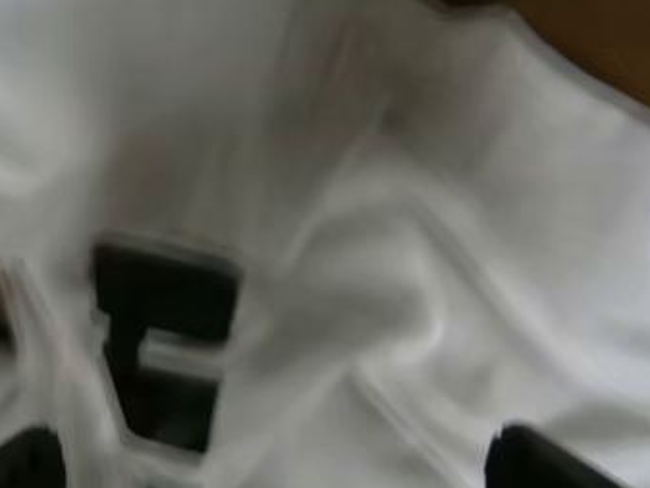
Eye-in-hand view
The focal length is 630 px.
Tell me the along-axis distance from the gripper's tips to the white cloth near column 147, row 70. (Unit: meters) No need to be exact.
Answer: 0.14 m
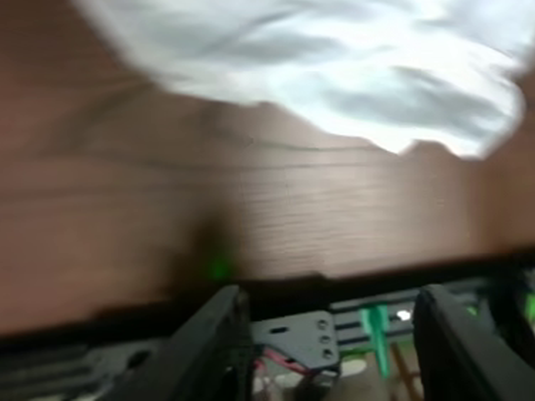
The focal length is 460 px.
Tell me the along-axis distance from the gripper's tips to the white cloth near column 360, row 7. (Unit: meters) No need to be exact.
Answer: 0.23 m
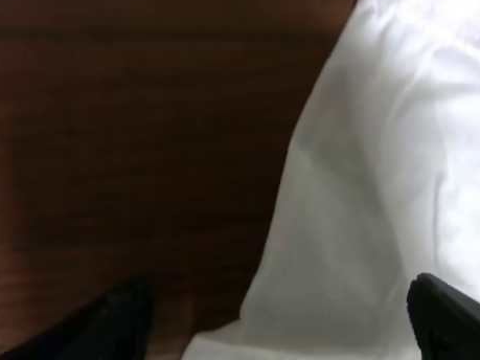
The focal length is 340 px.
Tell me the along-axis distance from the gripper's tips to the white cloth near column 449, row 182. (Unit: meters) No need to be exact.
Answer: 0.03 m
